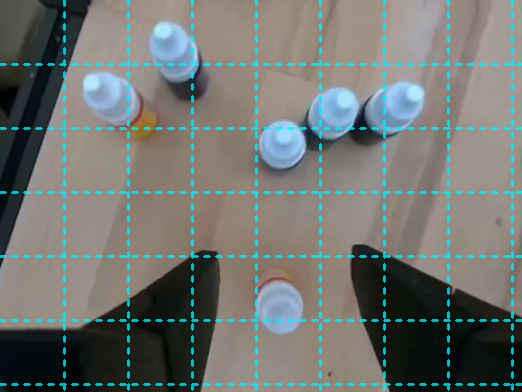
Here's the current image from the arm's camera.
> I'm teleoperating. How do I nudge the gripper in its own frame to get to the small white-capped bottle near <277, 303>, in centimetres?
left by 0.2; down by 2.3; forward by 0.8
